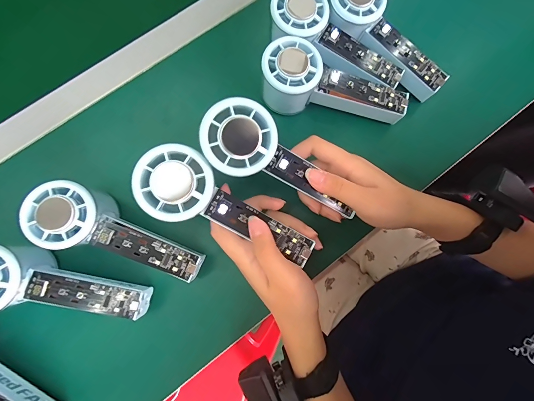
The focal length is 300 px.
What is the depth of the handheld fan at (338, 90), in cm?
30.4
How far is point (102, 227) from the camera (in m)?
0.257
